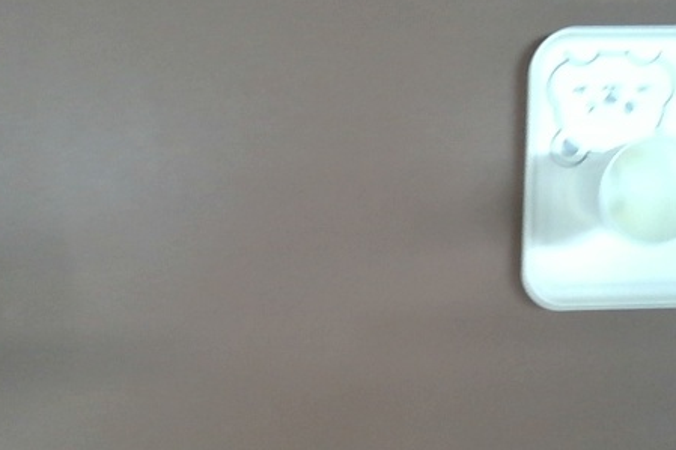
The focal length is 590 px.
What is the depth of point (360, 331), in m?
0.496
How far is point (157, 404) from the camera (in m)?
0.503
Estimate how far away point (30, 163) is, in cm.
46.6
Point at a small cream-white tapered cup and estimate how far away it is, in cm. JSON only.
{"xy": [651, 191], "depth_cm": 47.3}
